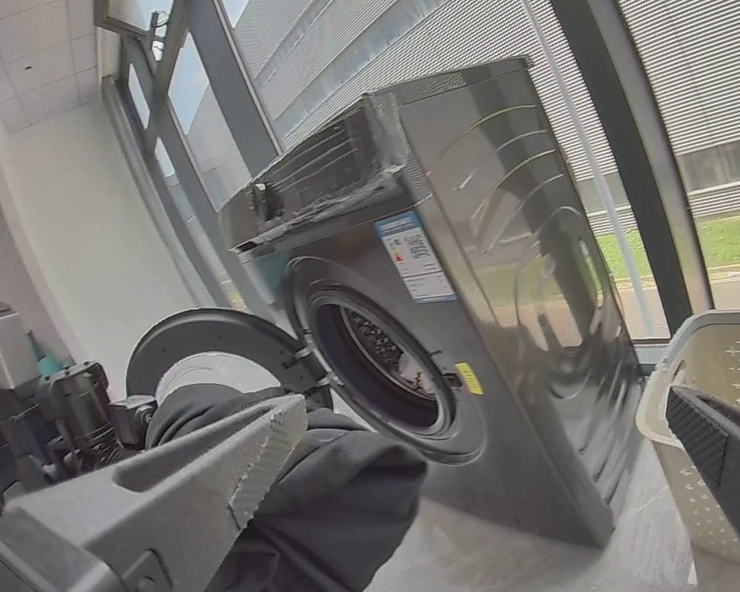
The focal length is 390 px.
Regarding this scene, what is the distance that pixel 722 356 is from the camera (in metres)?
0.415

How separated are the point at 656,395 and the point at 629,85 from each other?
1.487ft

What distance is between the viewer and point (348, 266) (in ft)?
1.732

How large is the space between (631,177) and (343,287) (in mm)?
473

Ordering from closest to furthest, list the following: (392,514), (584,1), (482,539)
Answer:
1. (392,514)
2. (584,1)
3. (482,539)

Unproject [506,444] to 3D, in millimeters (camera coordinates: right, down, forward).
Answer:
(174, 210, 509)

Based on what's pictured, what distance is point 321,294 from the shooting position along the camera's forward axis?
0.642 metres

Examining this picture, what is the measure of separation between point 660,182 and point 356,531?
0.597 m

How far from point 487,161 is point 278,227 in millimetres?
319

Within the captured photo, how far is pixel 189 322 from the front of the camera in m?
0.804

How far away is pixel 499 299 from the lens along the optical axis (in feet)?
1.412

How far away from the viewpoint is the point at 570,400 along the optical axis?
0.501 meters

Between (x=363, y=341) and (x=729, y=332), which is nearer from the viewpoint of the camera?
(x=729, y=332)

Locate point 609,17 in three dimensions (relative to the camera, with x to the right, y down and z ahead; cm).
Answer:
(34.9, -42.3, 41.5)

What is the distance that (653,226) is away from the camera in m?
0.498

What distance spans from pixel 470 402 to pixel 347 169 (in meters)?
0.331

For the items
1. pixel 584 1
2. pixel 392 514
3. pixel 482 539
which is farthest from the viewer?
pixel 482 539

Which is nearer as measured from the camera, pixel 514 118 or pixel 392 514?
pixel 392 514

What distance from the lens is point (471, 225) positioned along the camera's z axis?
0.411 meters

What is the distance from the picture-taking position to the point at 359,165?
1.279 feet

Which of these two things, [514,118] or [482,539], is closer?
[514,118]

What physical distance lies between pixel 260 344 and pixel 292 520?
1.912 feet

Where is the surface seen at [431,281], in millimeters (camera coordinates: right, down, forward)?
(65, -15, 419)
